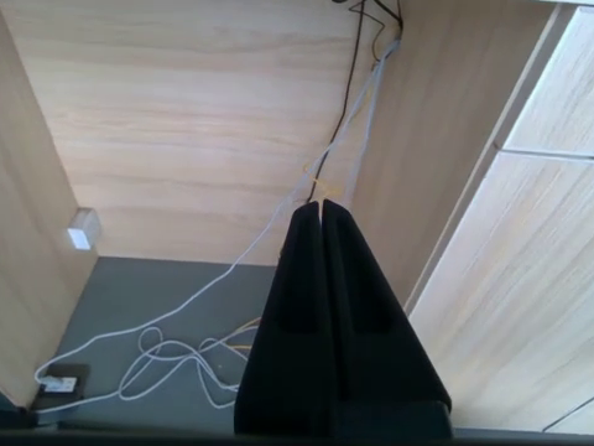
Now find how far the spot at pixel [166, 259] is from the spot at pixel [79, 110]. In centimetres, please. Round it. Leave out the unit. 50
Could you check which is nearer to the camera, the spot at pixel [130, 32] or the spot at pixel [22, 366]? spot at pixel [130, 32]
Tell me whether the spot at pixel [166, 259] is closer to the camera than the spot at pixel [542, 48]. Nope
which is deeper the spot at pixel [516, 115] or the spot at pixel [79, 110] spot at pixel [79, 110]
Depth reading at the spot at pixel [542, 395], in centimetres? Round it. Leave out the unit. 81
